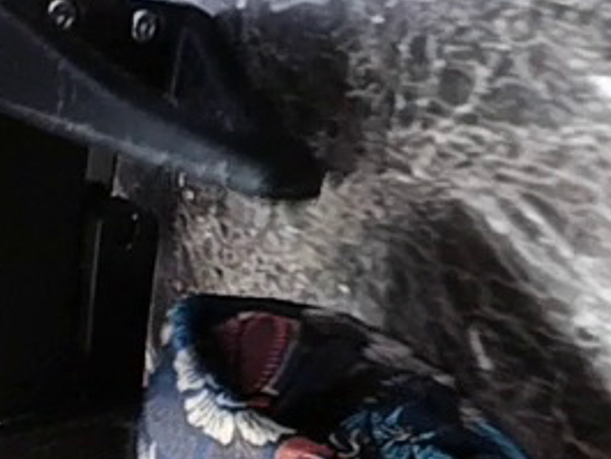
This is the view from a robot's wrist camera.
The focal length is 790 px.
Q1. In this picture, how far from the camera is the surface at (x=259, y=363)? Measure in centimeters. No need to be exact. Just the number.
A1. 11

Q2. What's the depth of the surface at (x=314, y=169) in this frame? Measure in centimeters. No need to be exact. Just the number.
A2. 13

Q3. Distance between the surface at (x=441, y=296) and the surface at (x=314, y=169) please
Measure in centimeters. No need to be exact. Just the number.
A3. 3

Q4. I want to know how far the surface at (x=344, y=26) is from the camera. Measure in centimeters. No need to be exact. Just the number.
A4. 13

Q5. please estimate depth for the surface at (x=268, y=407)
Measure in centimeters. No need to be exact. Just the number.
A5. 10

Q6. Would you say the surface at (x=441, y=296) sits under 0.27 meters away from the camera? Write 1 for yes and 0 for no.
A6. 1

